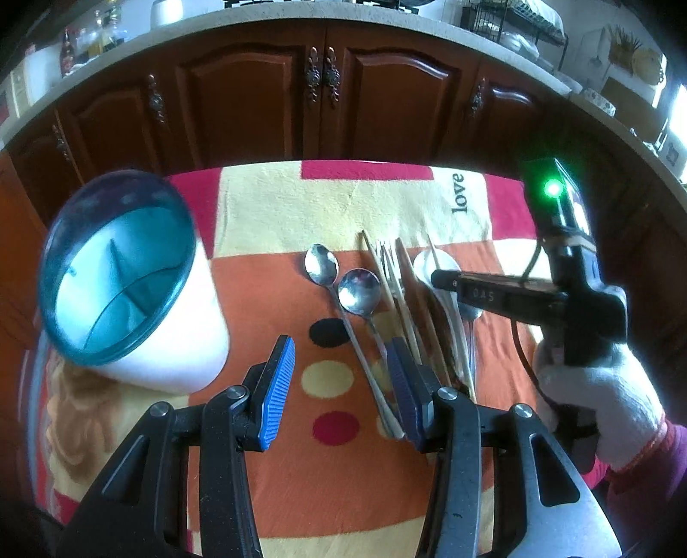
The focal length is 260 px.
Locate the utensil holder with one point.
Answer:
[125, 292]

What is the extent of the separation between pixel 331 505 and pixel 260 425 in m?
0.139

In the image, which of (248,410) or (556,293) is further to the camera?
(556,293)

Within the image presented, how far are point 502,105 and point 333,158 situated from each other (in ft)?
1.769

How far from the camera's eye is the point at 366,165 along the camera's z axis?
28.6 cm

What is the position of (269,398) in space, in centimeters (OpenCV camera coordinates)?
(-2.3, 3.9, 7.9)

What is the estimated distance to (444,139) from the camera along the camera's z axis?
641mm

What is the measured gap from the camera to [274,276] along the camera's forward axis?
0.828 feet

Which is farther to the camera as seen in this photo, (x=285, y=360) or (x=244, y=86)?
(x=244, y=86)

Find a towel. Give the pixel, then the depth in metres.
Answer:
[275,206], 0.271 metres

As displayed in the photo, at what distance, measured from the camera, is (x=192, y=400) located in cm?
17.7

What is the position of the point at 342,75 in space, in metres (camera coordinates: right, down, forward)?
(0.007, -0.476, 0.478)

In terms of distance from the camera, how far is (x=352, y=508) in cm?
14.0

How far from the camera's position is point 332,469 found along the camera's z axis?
158 mm

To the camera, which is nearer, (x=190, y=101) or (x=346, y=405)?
(x=346, y=405)

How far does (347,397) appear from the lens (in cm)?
19.3

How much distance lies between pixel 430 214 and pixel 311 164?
0.150 m

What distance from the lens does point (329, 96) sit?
52.2 cm

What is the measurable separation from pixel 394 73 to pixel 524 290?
24.31 inches
